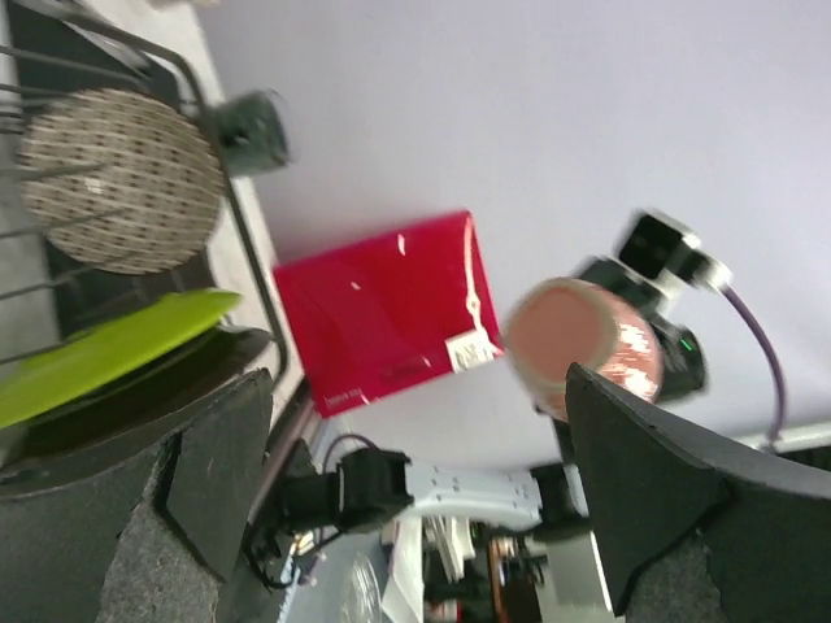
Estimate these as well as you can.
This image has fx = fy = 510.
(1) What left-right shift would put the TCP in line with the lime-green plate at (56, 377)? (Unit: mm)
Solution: left: 166 millimetres
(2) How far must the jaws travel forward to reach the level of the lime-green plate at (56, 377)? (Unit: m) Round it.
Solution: around 0.04 metres
